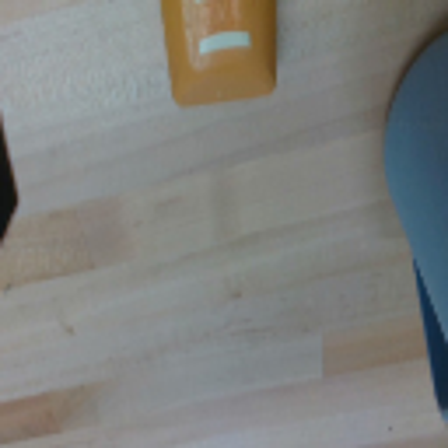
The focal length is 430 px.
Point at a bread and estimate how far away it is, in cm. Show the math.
Pixel: (222, 50)
Edge pixels: (169, 52), (274, 52)
Apparent size = 274 - 169 = 105 px
Actual size ≈ 4.0 cm
Distance = focal length · actual size / apparent size = 430 · 4.0 / 105 = 16.4 cm
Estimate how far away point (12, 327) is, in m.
0.262
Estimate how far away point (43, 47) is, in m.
0.188
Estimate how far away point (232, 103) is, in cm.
20.4
